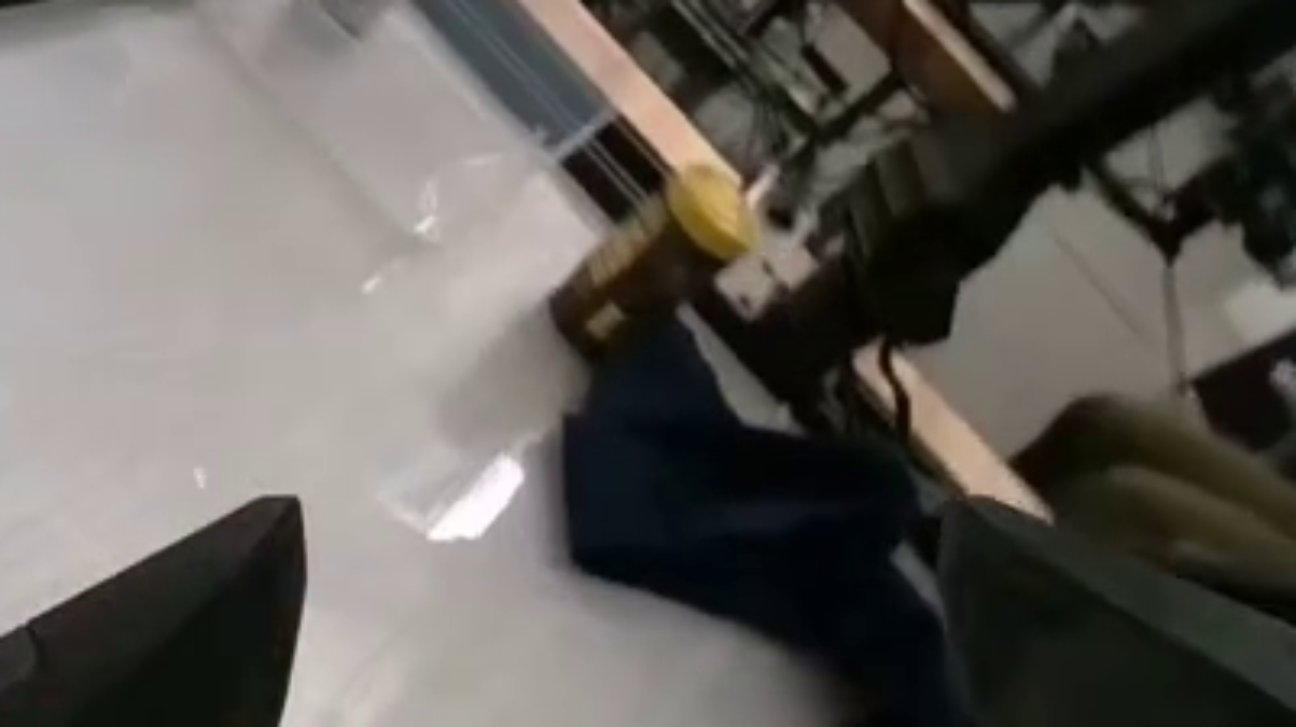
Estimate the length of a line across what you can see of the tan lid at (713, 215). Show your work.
Physical span ≈ 4.7 cm
Edges: (690, 168), (734, 257)
Span in the image = √((734 - 690)² + (257 - 168)²) = 99 px
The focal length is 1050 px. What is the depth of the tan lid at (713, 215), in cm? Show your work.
Distance from the camera = focal length × physical span / span in the image = 1050 × 4.7 / 99 = 49.8 cm
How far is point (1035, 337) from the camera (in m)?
3.27
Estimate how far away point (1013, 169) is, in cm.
52.5
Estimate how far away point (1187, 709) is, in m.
0.07
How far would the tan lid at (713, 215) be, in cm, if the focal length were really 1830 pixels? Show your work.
Distance from the camera = focal length × physical span / span in the image = 1830 × 4.7 / 99 = 86.9 cm
